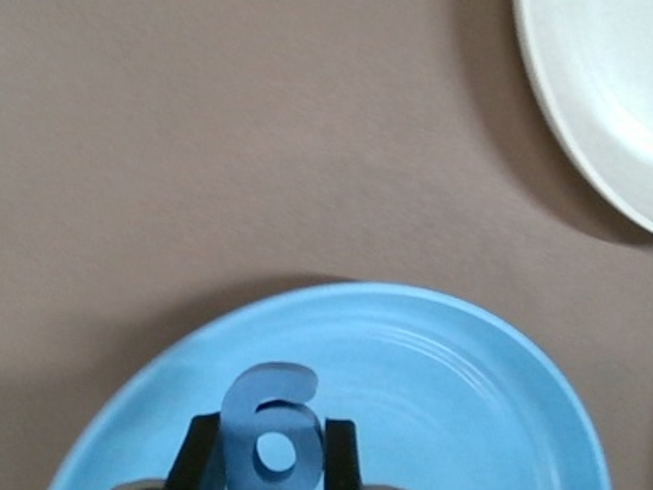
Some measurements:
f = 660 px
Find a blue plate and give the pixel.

(479, 389)

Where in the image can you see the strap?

Not found

